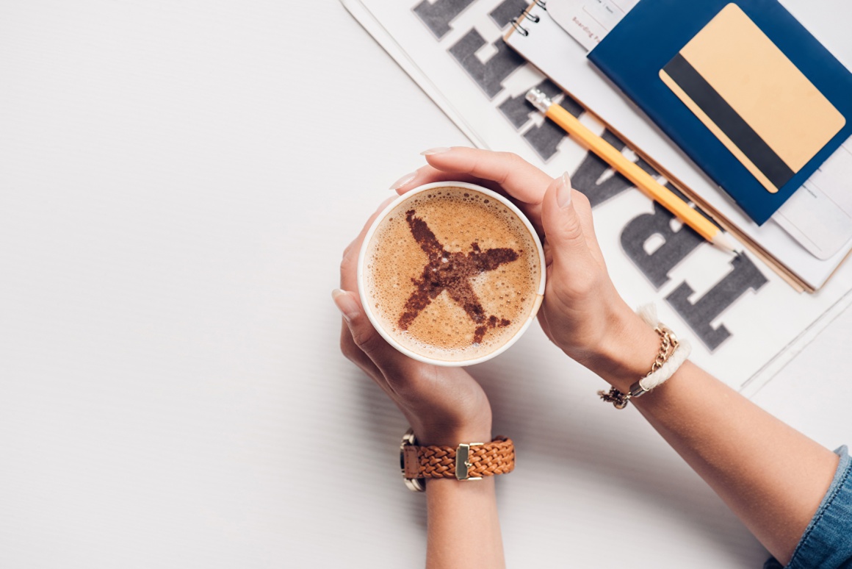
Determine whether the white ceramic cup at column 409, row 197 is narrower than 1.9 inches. no
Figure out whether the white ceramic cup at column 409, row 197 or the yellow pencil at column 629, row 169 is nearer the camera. white ceramic cup
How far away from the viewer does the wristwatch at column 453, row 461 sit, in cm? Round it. 38
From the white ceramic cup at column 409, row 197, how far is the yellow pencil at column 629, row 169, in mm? 147
